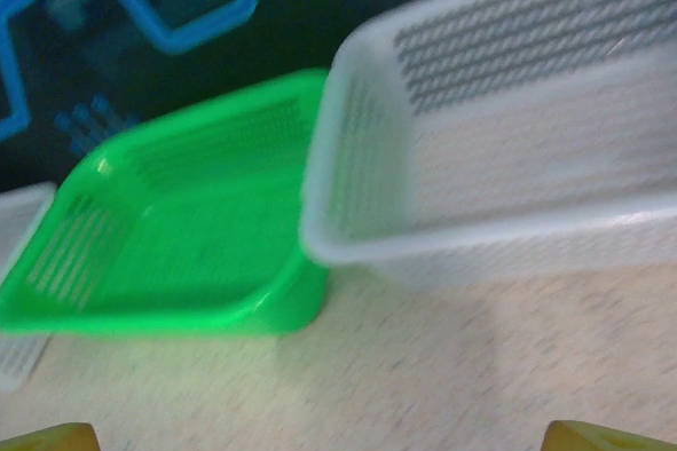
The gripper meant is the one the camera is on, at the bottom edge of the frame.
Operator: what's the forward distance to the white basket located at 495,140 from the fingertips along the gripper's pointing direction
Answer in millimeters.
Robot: Around 337 millimeters to go.
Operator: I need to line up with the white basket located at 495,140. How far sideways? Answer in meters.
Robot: About 0.158 meters right.
